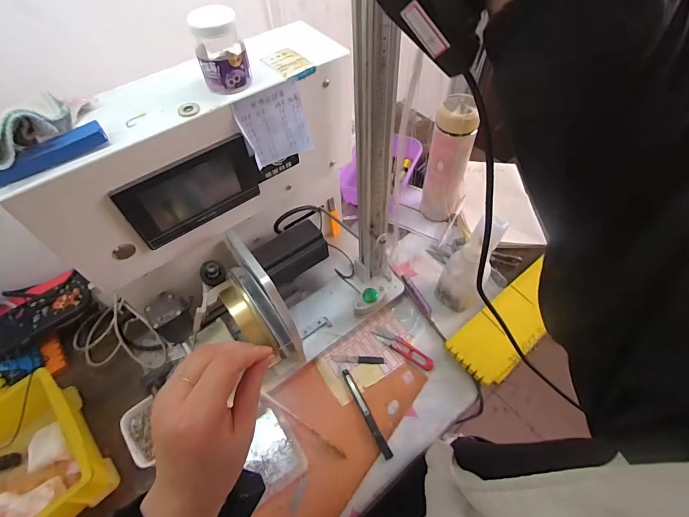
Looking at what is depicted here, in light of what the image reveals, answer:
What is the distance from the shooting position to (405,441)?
0.488 metres

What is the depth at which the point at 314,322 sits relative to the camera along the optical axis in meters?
0.563

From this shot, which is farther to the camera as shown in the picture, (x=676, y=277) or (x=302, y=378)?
(x=302, y=378)

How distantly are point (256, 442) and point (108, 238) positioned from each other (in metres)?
0.314

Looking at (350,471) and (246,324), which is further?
(350,471)

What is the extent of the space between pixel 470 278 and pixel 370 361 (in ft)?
0.628

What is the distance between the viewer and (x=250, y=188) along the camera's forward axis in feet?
1.424

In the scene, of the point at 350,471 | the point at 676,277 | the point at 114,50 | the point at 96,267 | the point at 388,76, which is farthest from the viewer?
the point at 114,50

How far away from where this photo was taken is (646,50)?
6.47 inches

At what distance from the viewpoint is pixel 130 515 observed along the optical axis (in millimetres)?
269

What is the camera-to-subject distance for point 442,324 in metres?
0.598

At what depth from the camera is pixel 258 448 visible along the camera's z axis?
1.590ft

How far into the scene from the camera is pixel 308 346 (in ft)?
1.769

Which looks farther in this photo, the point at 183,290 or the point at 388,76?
the point at 183,290

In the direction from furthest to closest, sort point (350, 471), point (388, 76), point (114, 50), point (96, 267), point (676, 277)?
point (114, 50) > point (350, 471) > point (96, 267) > point (388, 76) > point (676, 277)

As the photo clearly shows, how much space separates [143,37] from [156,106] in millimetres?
275

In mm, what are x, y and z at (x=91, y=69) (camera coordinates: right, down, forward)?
(-354, -264, 513)

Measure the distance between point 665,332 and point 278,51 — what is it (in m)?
0.411

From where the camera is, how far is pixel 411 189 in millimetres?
742

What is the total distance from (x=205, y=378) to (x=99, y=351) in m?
0.436

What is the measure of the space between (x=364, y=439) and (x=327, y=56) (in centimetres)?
46.8

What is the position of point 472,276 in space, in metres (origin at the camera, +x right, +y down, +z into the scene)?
(0.184, 0.026, 0.528)

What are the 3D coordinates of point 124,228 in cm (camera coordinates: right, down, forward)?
(-22.1, -3.0, 36.9)
